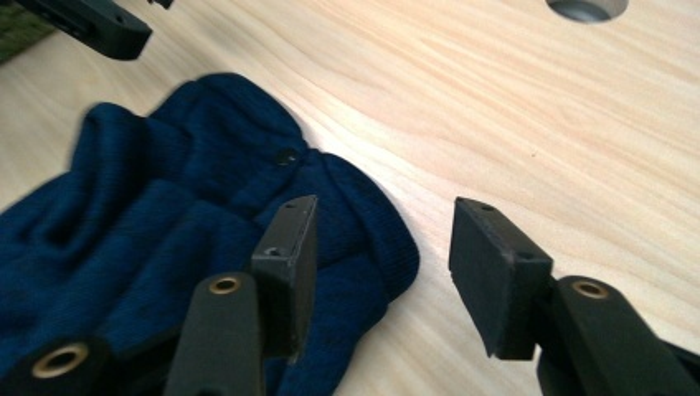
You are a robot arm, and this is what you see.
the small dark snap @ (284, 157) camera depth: 18.4 cm
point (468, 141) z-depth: 19.6 cm
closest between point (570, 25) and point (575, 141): Point (575, 141)
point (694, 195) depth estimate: 16.9 cm
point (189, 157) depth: 17.7 cm
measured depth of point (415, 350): 15.4 cm
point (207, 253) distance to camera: 15.3 cm
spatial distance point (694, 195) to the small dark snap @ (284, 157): 19.8 cm
